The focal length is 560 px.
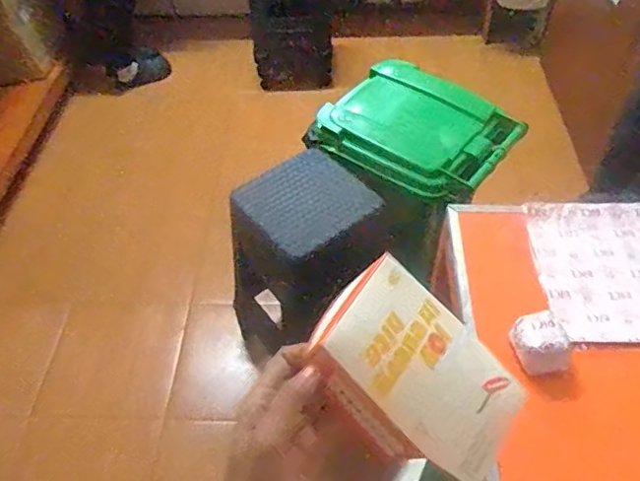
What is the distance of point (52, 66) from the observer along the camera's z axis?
7.127 ft

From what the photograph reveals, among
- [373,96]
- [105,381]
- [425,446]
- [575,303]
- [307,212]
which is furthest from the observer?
[105,381]

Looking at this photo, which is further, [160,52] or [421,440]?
[160,52]

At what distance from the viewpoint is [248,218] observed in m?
1.30

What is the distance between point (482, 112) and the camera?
145.1 cm

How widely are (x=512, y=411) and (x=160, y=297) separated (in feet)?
5.19

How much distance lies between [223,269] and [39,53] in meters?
1.03

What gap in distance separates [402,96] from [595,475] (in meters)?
1.05

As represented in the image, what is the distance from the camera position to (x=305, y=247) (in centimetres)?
130.7

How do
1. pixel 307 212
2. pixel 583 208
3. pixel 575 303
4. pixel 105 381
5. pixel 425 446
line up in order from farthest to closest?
pixel 105 381, pixel 307 212, pixel 583 208, pixel 575 303, pixel 425 446

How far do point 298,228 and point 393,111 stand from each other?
426 mm

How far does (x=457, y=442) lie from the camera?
39.3 cm

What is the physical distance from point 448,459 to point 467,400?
44 mm

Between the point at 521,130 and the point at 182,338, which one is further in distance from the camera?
the point at 182,338

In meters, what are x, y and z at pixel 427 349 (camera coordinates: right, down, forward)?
(0.078, 0.079, 0.407)

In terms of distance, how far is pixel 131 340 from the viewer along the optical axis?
1.79m

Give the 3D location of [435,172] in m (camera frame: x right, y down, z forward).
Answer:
(0.277, -0.161, 1.339)

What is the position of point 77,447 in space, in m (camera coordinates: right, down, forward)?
(-0.733, 0.626, 1.692)

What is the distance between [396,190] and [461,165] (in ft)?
0.59

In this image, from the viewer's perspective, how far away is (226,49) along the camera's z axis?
106.25 inches

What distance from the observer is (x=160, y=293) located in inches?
73.10

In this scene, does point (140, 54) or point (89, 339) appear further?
point (140, 54)

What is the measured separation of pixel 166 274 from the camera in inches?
73.76
